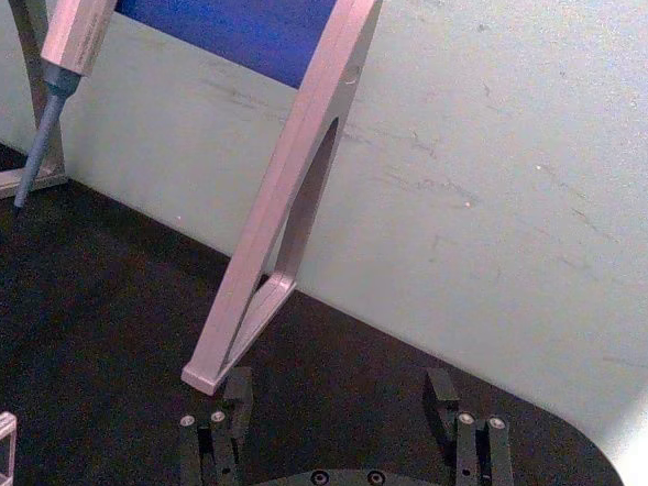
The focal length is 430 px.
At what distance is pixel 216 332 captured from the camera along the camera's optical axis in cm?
28.6

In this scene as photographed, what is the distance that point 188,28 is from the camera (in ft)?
0.887

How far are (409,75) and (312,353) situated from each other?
9.73 inches

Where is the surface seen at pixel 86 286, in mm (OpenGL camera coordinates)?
(-189, -35, -341)

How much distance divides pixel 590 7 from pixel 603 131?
3.56 inches

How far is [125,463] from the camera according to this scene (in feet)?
0.776

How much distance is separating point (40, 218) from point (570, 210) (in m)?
0.469

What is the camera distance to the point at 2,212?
38.2cm

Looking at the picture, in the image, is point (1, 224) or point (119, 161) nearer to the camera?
point (1, 224)

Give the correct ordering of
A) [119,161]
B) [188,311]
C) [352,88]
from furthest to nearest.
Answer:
1. [119,161]
2. [188,311]
3. [352,88]

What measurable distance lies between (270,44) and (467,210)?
22.1 centimetres

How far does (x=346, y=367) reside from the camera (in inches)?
14.61

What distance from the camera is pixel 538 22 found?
323 mm

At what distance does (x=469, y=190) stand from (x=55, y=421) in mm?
343

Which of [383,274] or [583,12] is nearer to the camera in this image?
[583,12]

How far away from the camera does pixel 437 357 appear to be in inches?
16.98

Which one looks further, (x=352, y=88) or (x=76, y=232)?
(x=76, y=232)

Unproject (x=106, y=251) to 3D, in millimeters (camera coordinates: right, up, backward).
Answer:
(-197, -8, -388)

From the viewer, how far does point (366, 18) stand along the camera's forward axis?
0.246 m

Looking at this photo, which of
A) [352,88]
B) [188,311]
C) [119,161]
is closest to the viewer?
[352,88]

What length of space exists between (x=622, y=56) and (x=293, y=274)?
12.33 inches

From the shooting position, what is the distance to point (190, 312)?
0.360 meters

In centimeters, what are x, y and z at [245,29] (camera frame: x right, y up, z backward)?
(-4.8, 13.1, -26.3)
